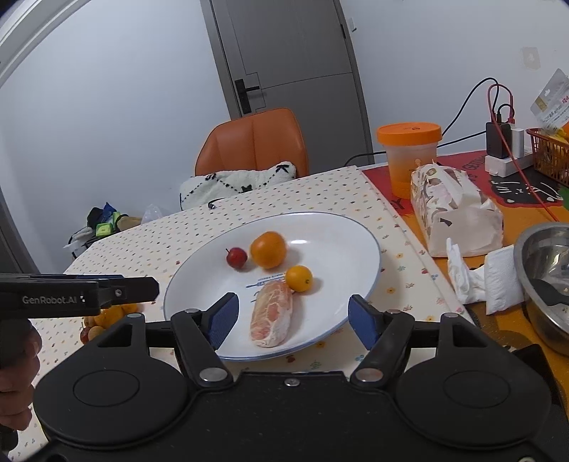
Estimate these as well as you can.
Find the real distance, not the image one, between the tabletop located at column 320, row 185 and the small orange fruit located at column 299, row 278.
I get 30.3 centimeters.
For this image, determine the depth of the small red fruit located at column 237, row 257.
Its depth is about 29.1 centimeters.
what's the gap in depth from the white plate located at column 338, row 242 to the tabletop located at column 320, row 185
22.7 centimeters.
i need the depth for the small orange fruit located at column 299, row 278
Maybe 23.7 centimeters.
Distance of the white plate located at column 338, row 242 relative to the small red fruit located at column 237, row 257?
Approximately 11.2 centimeters.
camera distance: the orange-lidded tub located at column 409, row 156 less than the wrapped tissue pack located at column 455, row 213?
No.
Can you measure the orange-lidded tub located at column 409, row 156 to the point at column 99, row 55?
Around 215.0 centimeters.
